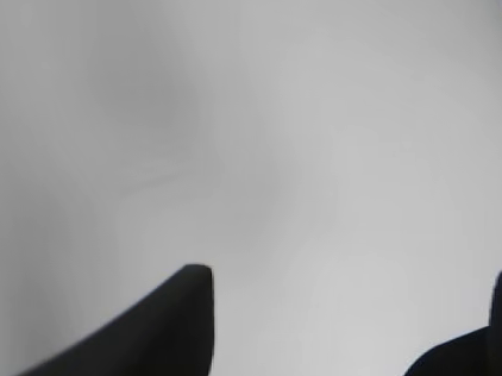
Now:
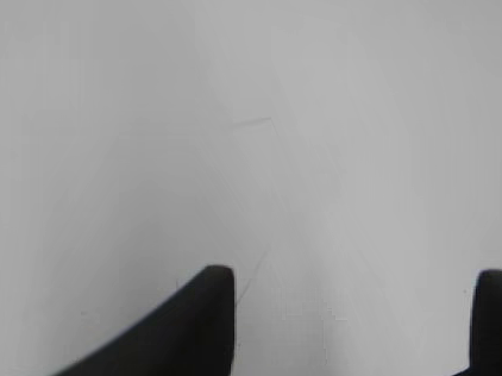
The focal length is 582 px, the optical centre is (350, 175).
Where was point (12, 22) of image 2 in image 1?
out of view
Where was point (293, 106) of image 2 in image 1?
[179, 190]
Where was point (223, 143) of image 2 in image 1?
[108, 241]
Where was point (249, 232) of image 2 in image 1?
hidden
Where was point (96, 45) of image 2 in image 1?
out of view
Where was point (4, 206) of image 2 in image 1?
out of view
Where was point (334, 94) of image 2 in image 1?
[223, 171]
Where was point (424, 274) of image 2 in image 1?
[319, 357]
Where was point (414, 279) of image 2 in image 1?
[310, 363]
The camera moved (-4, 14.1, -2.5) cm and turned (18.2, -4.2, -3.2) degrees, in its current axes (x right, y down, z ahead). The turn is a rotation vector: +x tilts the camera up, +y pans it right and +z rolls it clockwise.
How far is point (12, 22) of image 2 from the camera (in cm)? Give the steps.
Same point in image 1: out of view, so can't triangulate
Estimated depth ≈ 34.1 cm
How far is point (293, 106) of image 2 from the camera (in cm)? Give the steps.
Same point in image 1: (179, 190)
Lens distortion: small
Corrected for the turn = (179, 190) rotated by (-18.2, 4.2, 3.2) degrees = (210, 372)
Shift in y = 372 − 106 = 266 px
Pixels from centre = 372 − 175 = 197 px
Depth = (focal length × move down − pixels from centre × move ahead) / shift = (582 × 14.1 − 197 × (-2.5)) / 266 = (8206.2 − (-492.5)) / 266 = 8698.7 / 266 = 32.7 cm
